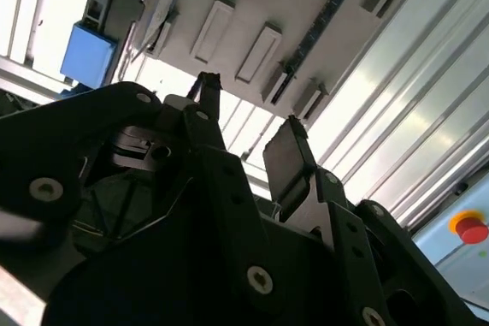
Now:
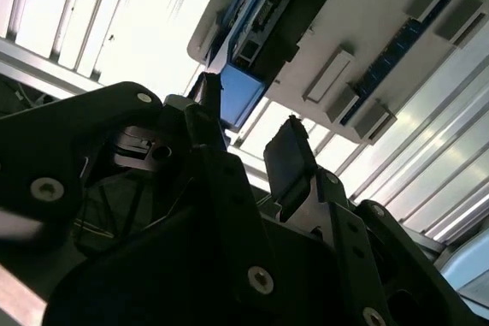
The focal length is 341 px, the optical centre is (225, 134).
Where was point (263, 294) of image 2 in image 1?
on the gripper
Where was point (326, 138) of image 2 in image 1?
[269, 121]
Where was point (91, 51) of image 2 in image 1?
[21, 37]
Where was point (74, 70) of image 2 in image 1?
[8, 57]
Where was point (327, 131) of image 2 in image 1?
[270, 114]
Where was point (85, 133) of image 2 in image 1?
on the gripper
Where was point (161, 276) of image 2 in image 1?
on the gripper
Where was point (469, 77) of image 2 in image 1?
[407, 53]
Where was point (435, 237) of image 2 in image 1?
hidden
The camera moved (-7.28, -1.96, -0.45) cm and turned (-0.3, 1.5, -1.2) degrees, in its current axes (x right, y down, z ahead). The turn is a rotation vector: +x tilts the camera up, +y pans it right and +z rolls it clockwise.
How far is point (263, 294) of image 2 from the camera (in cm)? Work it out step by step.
Match in image 1: it moves with the camera, so can't triangulate
Estimated depth ≈ 6.0 cm
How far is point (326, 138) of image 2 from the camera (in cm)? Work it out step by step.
Match in image 1: (269, 121)
Lens distortion: small
Without the rotation = (269, 121) rotated by (0.3, -1.5, 1.2) degrees = (260, 120)
Shift in x = 260 - 326 = -66 px
Pixels from centre = 260 - 225 = 35 px
Depth = (focal length · move right - pixels from centre · move ahead) / shift = (341 · (-7.28) - 35 · (-0.45)) / (-66) = (-2482.48 - (-15.75)) / (-66) = -2466.73 / (-66) = 37.4 cm
